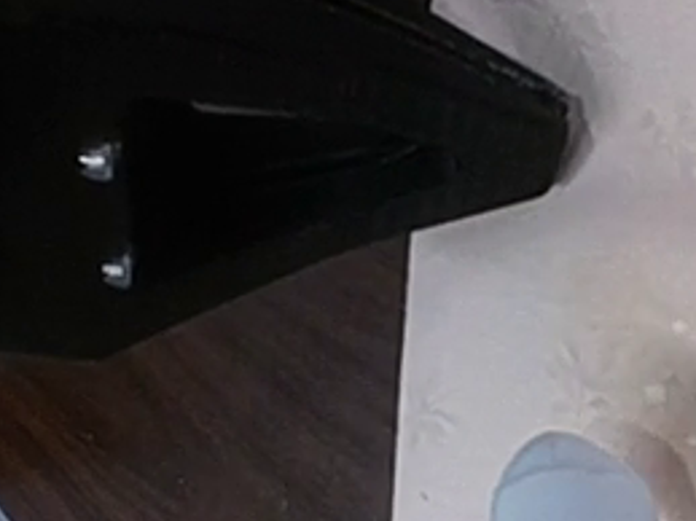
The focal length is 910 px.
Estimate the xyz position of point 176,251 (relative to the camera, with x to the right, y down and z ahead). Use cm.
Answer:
(-2.5, -0.1, 13.0)

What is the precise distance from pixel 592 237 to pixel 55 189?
0.247 ft

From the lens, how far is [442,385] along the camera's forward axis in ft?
0.504

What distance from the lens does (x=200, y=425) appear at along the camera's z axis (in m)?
0.212

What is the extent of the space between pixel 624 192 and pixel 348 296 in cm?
6.2

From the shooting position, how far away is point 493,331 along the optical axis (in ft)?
0.476

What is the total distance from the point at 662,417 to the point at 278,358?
0.288 feet

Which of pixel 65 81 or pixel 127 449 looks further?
pixel 127 449

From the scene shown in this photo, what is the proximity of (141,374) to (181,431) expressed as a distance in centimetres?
2.3

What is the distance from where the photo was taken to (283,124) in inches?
5.57

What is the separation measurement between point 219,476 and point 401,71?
124 mm

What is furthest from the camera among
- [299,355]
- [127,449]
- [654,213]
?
[127,449]

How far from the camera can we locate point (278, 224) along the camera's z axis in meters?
0.132

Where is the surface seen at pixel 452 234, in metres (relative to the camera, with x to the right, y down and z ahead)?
(0.017, -0.004, 0.151)

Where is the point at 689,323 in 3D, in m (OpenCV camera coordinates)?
(0.047, 0.009, 0.119)

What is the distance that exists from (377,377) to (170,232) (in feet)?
0.176

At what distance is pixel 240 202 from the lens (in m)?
0.135

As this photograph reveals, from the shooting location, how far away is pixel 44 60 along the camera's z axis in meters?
0.096

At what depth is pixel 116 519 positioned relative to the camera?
0.249 m

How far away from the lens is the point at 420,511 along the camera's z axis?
0.158 metres

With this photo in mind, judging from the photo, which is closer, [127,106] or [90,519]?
[127,106]

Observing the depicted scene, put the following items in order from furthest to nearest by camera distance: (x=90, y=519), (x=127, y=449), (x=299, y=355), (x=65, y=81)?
(x=90, y=519) > (x=127, y=449) > (x=299, y=355) > (x=65, y=81)
